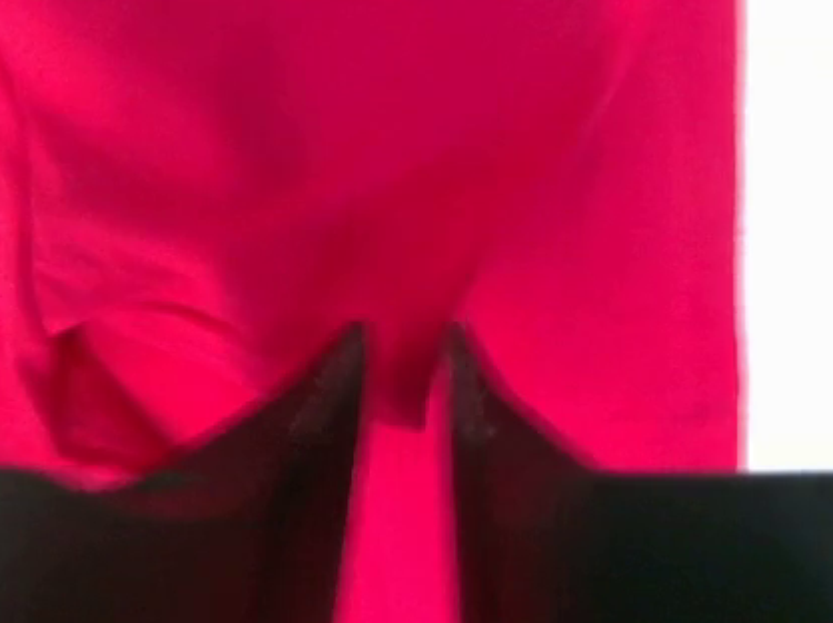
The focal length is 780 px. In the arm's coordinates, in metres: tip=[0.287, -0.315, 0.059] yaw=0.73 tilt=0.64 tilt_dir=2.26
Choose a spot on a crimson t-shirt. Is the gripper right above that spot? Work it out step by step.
Crimson t-shirt: pixel (294, 62)
Where the gripper would land: (404, 285)
Gap right in the picture ≈ -0.023 m
Gap up in the picture ≈ 0.050 m
Picture right, in the arm's axes = (cos(yaw), sin(yaw)) = (cos(0.73), sin(0.73)) = (0.745, 0.667)
Picture up, in the arm's axes = (-sin(yaw), cos(yaw)) = (-0.667, 0.745)
Move = gap right × picture right + gap up × picture up = -0.023 × (0.745, 0.667) + 0.050 × (-0.667, 0.745) = (-0.050, 0.022) m
Target = tip + move = (0.287, -0.315) + (-0.050, 0.022) = (0.237, -0.293) m
Length of the move = √((-0.050)² + 0.022²) = 0.055 m
Lined up (within 0.02 m)? 0.055 ≥ 0.02, so no
